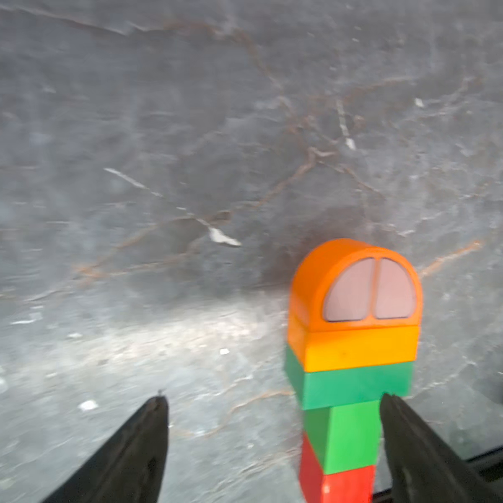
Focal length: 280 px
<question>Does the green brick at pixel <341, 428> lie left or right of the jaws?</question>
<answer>right</answer>
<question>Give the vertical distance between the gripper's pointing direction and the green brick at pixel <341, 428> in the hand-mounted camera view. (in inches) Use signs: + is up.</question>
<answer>-2.2</answer>
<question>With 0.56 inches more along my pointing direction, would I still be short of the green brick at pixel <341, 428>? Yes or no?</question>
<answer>Yes</answer>
